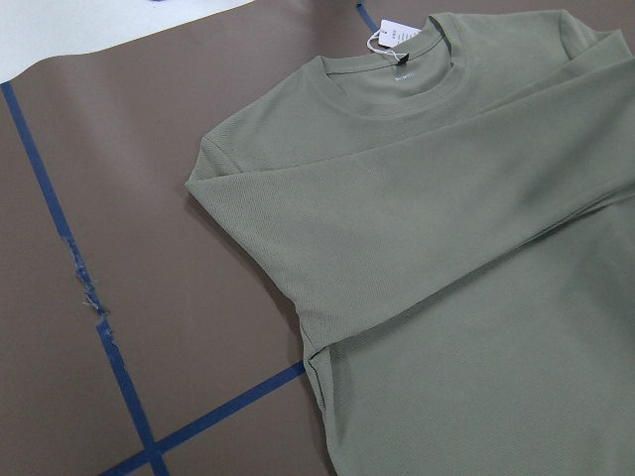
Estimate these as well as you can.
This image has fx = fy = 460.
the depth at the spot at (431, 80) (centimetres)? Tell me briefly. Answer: The spot at (431, 80) sits 52.6 centimetres from the camera.
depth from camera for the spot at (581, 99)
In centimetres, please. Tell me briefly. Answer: The spot at (581, 99) is at a depth of 53.3 centimetres.
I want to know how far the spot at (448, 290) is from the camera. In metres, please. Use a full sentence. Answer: From the viewpoint of this photo, the spot at (448, 290) is 0.423 metres away.
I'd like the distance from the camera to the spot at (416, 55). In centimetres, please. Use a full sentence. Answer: From the lens, the spot at (416, 55) is about 54.0 centimetres away.
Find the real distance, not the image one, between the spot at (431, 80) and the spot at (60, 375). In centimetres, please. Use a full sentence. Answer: A straight line from the spot at (431, 80) to the spot at (60, 375) would be 47.0 centimetres long.
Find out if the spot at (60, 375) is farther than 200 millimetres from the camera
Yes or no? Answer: Yes.
